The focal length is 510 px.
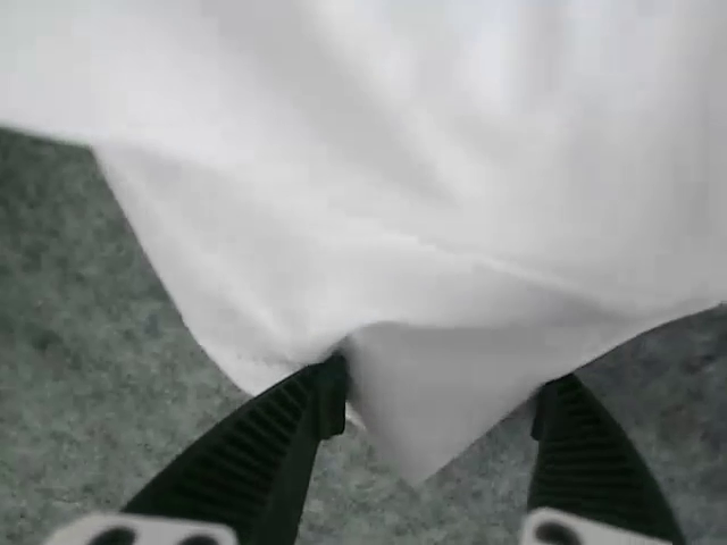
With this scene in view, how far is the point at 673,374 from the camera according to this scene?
13.4cm

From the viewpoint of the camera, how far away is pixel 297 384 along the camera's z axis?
4.43 inches

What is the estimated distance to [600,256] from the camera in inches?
4.91

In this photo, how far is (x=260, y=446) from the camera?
9.5 cm

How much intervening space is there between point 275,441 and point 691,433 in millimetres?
117

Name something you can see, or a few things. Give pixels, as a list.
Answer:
- white shirt (433, 420)

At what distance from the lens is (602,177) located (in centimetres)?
12.3

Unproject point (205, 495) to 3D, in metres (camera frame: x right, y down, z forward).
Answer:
(-0.025, 0.036, 0.083)

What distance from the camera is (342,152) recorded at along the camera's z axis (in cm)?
12.2

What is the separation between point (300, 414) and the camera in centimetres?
10.4

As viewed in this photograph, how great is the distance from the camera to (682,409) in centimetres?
13.9

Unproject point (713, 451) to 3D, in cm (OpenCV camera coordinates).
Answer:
(9.9, 5.1, 14.4)

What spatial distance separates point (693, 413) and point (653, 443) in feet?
0.044
